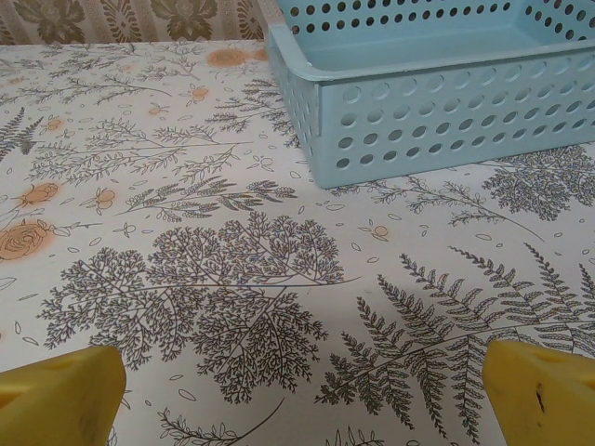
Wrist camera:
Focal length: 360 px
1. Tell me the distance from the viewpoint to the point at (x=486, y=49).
about 34.9 centimetres
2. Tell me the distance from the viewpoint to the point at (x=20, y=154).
about 26.1 centimetres
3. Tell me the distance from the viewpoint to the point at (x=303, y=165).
about 24.9 centimetres
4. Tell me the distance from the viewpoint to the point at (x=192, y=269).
about 19.6 centimetres
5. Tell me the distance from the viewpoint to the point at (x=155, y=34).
about 39.8 centimetres
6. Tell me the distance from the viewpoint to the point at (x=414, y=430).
about 14.5 centimetres
